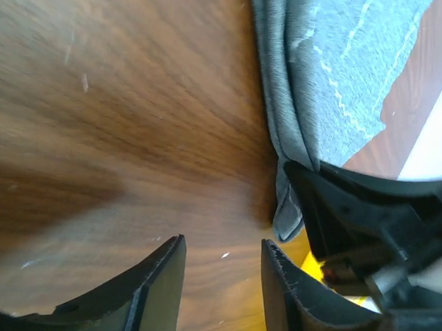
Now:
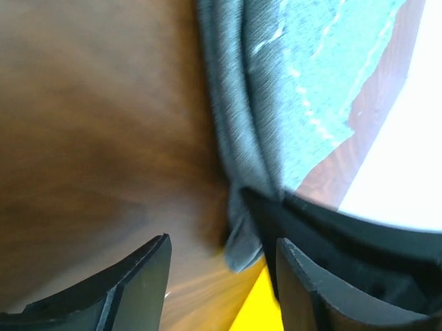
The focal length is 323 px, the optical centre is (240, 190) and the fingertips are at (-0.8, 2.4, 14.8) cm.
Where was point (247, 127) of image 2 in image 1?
[288, 107]
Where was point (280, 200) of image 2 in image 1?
[317, 168]
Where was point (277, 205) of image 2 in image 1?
[314, 173]
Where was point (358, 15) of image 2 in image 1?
[381, 21]
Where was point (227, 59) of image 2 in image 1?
[274, 53]
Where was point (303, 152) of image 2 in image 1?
[339, 142]
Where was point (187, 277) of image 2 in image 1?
[243, 243]
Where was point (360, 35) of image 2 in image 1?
[385, 38]
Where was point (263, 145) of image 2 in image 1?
[301, 121]
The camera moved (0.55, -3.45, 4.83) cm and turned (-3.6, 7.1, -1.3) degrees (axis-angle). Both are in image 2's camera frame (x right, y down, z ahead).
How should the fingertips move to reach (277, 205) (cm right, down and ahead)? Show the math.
Same point in image 1: (314, 173)
Lens distortion: small
Corrected for the turn = (314, 173) rotated by (3.6, -7.1, 1.3) degrees = (274, 154)
Parallax in y = 154 - 205 = -51 px
Pixels from centre = 154 - 190 = -36 px
Depth = (focal length × move down - pixels from centre × move ahead) / parallax = (323 × (-3.45) - (-36) × 4.83) / (-51) = (-1114.35 - (-173.88)) / (-51) = -940.47 / (-51) = 18.4 cm
Right of the camera = (x - centre x) × depth / focal length = (277 - 240) × 18.4 / 323 = 2.1 cm
Down from the camera = (y - centre y) × depth / focal length = (205 - 190) × 18.4 / 323 = 0.9 cm
From the fingertips = (right, down, depth) - fingertips = (2.1, 0.9, 18.4) - (-0.8, 2.4, 14.8) = (2.9, -1.5, 3.6) cm
Between the fingers? no
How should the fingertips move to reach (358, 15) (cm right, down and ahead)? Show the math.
Same point in image 1: (381, 21)
Lens distortion: small, but the shift is too small to rely on once the turn is undone
Estimated depth ≈ 25.5 cm
Right of the camera ≈ 9.4 cm
Down from the camera ≈ -14.1 cm
From the fingertips = (right, down, depth) - fingertips = (9.4, -14.1, 25.5) - (-0.8, 2.4, 14.8) = (10.2, -16.5, 10.7) cm
Between the fingers? no
